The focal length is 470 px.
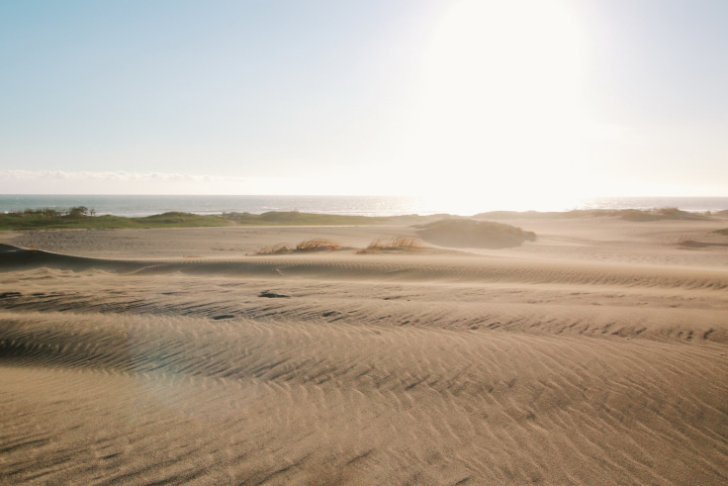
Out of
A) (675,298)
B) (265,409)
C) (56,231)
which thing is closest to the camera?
(265,409)

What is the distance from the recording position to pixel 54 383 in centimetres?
476

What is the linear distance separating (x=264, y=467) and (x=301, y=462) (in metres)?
0.26

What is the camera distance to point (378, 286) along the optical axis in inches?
417

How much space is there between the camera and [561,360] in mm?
5473

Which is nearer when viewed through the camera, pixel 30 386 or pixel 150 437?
pixel 150 437

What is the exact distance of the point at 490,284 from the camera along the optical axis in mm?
11250

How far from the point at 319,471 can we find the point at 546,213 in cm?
4870

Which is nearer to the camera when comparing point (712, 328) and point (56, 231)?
point (712, 328)

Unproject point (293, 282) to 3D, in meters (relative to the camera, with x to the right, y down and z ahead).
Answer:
(-1.69, 0.93, 11.10)

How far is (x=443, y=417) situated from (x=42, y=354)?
199 inches

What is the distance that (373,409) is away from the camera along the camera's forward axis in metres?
4.30

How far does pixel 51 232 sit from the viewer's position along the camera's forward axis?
85.9ft

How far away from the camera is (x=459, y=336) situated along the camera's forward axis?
21.1ft

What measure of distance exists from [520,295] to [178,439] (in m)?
7.53

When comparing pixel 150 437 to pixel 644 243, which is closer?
pixel 150 437

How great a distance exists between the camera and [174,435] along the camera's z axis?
142 inches

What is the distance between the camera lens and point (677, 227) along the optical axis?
33.7 meters

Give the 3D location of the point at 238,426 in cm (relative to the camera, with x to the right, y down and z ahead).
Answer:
(-102, 149, 385)

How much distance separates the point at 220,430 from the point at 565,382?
3.36 metres

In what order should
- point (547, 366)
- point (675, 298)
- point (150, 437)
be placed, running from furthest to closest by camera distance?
point (675, 298), point (547, 366), point (150, 437)

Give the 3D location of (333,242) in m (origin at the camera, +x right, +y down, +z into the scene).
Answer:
(-1.31, -0.05, 19.88)

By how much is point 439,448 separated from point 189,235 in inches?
962
